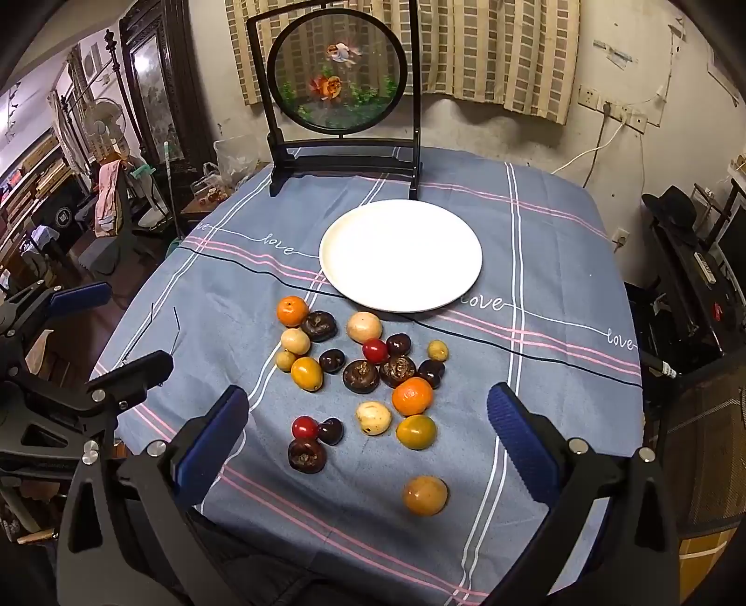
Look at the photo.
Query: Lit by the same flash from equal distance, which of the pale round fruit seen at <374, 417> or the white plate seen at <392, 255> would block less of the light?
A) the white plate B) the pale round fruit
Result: B)
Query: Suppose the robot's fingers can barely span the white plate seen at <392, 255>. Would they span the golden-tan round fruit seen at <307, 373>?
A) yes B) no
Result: A)
